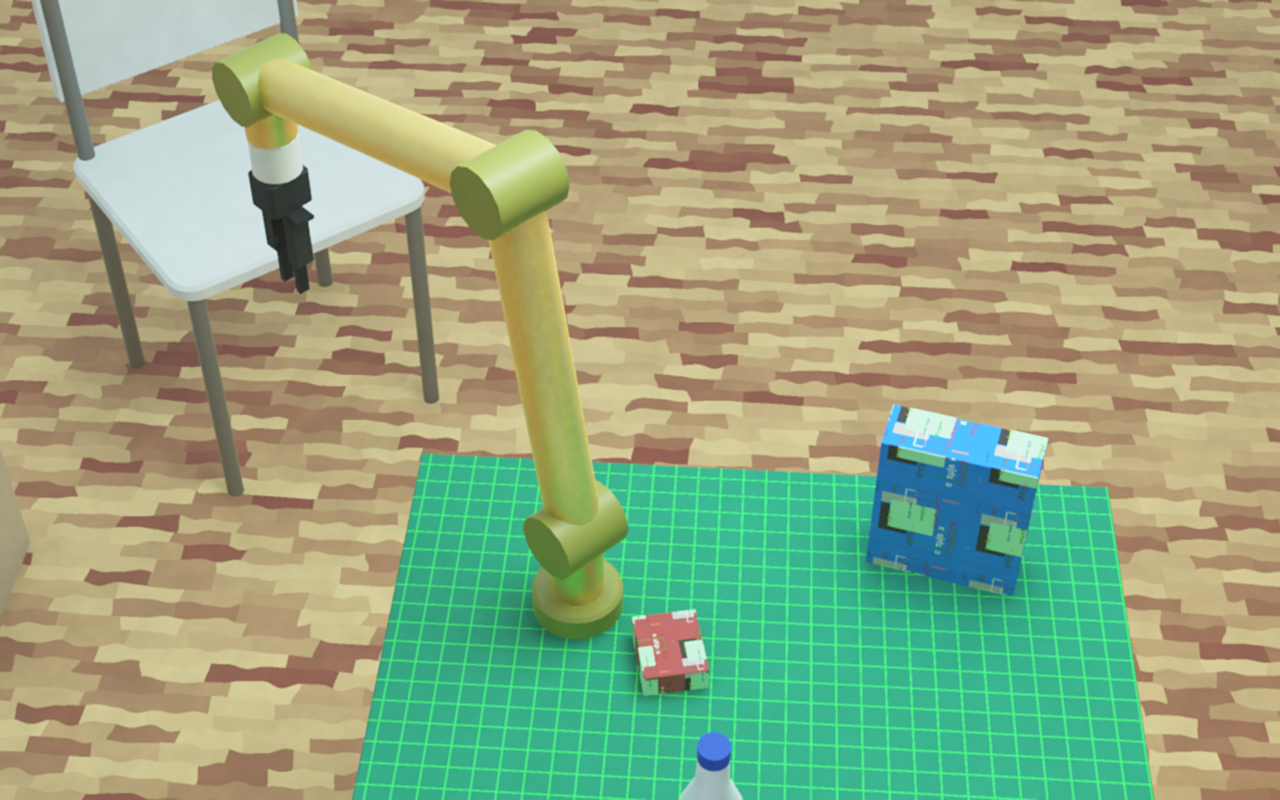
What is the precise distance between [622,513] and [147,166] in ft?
4.670

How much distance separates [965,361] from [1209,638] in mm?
697

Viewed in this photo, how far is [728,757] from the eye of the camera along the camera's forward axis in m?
1.698

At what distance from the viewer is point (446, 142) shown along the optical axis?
1.812 metres

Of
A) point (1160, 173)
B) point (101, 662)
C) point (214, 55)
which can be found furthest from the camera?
point (214, 55)

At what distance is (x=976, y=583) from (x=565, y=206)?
5.948ft

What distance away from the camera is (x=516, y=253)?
1790 mm

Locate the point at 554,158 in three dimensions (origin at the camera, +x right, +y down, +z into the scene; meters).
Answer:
(-0.078, -0.220, 1.764)

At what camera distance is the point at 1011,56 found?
413.6 centimetres

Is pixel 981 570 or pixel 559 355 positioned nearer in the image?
pixel 559 355

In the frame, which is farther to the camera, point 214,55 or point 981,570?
point 214,55

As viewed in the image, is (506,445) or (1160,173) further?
(1160,173)

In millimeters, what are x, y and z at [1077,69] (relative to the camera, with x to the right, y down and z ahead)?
(929, -701, 4102)

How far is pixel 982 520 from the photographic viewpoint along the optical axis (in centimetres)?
205.6

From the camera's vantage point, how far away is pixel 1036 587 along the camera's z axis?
6.997 ft

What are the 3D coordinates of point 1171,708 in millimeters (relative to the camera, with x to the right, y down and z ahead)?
(800, 464, 2910)

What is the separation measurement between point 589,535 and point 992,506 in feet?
1.401

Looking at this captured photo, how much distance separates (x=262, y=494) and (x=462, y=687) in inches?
50.07

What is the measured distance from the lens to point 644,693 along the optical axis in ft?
6.631

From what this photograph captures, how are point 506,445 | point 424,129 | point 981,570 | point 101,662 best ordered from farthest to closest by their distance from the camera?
1. point 506,445
2. point 101,662
3. point 981,570
4. point 424,129

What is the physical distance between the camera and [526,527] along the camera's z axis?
201.5cm

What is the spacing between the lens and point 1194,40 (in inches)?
164.64

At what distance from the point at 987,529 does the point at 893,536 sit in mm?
108
